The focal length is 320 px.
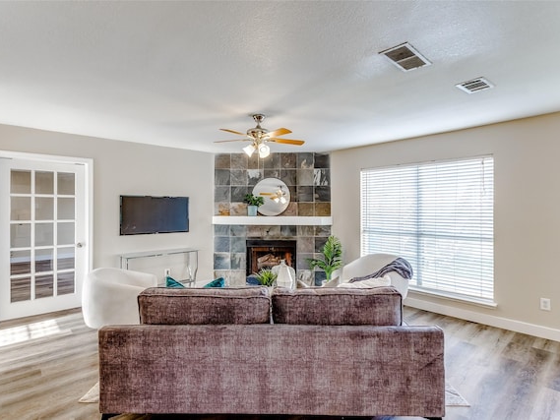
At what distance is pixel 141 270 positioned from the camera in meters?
4.76

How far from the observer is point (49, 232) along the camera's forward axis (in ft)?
13.3

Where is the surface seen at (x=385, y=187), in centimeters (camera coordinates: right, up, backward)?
(155, 33, -475)

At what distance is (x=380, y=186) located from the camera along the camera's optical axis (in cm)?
481

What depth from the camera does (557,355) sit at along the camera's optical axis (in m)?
2.92

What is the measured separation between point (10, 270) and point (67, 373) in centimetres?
202

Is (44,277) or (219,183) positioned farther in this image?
(219,183)

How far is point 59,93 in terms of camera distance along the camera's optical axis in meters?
2.68

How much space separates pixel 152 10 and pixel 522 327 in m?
4.36

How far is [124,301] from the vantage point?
2.82m

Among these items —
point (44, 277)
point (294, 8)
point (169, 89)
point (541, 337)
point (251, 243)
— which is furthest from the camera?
point (251, 243)

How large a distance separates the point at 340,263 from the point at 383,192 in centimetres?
130

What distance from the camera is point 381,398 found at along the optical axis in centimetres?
182

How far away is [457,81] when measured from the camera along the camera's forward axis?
8.04 ft

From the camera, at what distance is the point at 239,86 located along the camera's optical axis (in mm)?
2513

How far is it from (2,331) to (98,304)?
160 centimetres

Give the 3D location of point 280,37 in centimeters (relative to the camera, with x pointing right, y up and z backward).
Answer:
(1, 97, -182)

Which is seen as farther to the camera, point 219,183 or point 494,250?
point 219,183

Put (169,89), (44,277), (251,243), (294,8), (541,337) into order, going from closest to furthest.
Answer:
(294,8) < (169,89) < (541,337) < (44,277) < (251,243)

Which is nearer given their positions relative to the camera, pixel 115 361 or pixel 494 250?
pixel 115 361

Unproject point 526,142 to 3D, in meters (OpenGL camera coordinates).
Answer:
(2.62, 0.72, -3.44)

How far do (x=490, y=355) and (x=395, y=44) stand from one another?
9.19 feet

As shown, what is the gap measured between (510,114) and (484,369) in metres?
2.47
